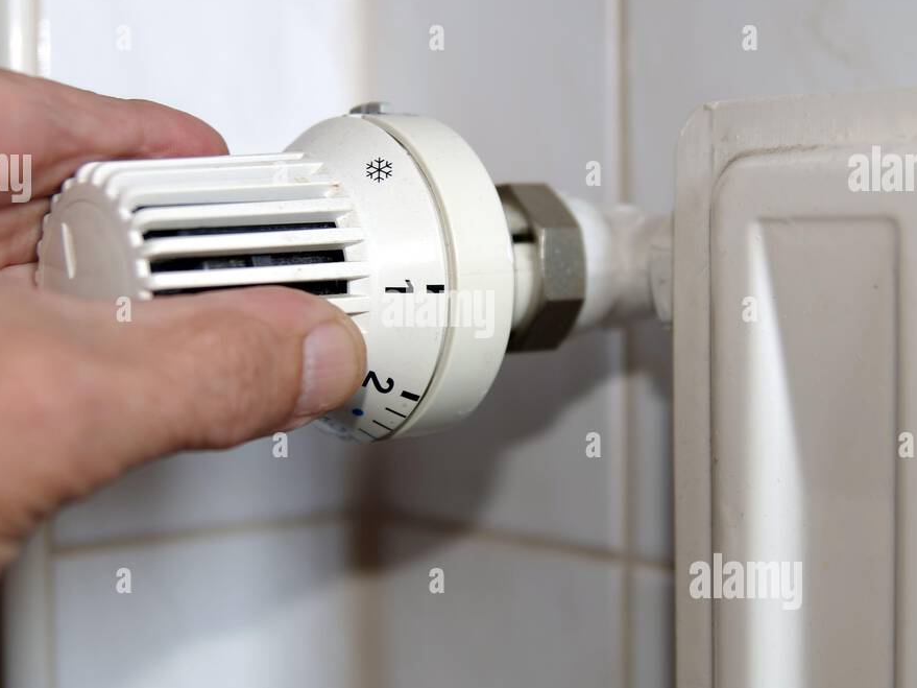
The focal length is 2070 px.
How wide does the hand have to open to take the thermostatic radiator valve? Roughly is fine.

Approximately 6 cm.

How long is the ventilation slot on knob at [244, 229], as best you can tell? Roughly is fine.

Approximately 4 cm.

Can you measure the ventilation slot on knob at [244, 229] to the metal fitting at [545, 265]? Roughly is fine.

Approximately 7 cm.

